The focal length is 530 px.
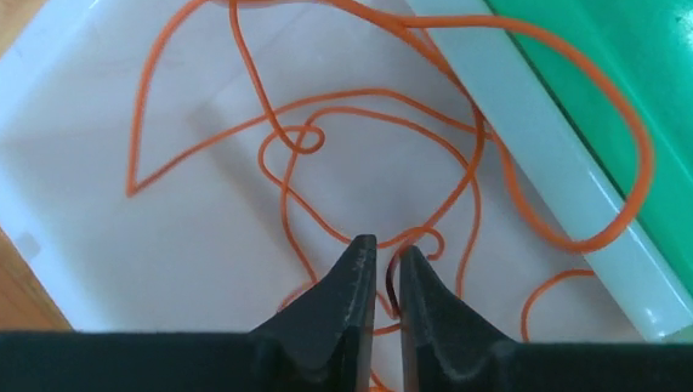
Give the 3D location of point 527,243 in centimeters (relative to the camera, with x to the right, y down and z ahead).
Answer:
(5.7, 1.5, 16.2)

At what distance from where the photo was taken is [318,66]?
0.567 ft

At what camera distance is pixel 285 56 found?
0.575 feet

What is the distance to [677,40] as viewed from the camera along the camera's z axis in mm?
134

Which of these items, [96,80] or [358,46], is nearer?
[96,80]

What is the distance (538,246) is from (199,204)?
0.11 metres

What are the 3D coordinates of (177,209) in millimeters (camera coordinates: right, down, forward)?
(-51, 4, 165)

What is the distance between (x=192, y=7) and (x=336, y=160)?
7.4cm

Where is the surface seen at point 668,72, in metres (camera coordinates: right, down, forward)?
(0.089, -0.034, 0.137)

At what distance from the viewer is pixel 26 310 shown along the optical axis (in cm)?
24.3

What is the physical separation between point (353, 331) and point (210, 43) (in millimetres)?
88

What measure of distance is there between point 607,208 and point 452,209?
0.09 metres

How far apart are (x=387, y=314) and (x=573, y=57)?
0.408ft

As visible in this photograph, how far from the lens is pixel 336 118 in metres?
0.17

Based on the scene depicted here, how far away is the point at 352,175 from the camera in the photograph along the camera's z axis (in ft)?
0.58

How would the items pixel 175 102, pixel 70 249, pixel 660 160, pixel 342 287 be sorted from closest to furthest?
pixel 660 160 → pixel 342 287 → pixel 70 249 → pixel 175 102

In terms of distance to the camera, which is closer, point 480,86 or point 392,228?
point 480,86

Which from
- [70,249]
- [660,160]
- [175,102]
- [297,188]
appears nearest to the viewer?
[660,160]

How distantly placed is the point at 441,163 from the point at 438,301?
0.247 feet

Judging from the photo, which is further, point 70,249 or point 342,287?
point 70,249

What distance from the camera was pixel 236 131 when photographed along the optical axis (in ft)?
0.61

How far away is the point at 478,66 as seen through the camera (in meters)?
0.08

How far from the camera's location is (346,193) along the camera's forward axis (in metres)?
0.18
